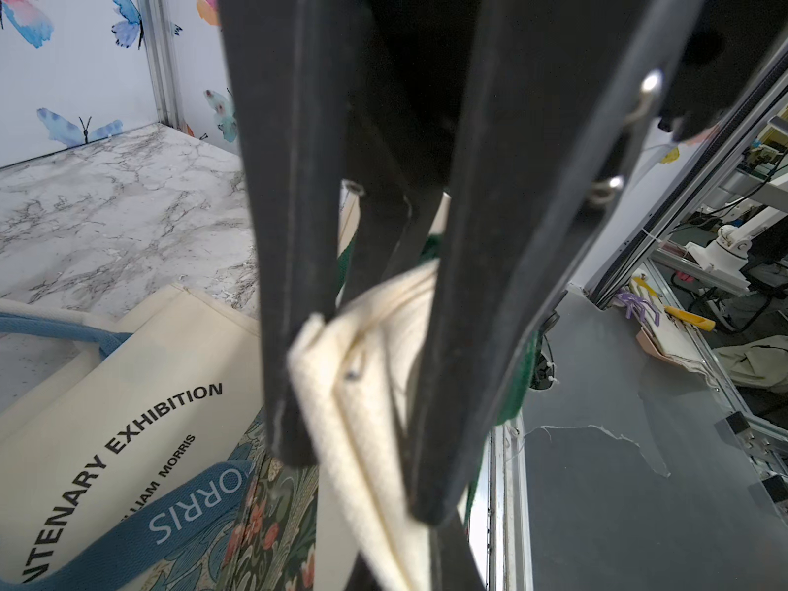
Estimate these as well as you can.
Q: On which side of the long blue strap near x=134, y=544, left or right as the camera sees it, should a brace go so it doesn't tip when the gripper pushes it sideways?
A: left
Q: Nudging the long blue strap near x=134, y=544 so it sits nearer the image's vertical centre line means moving it which way, right or left?
A: right
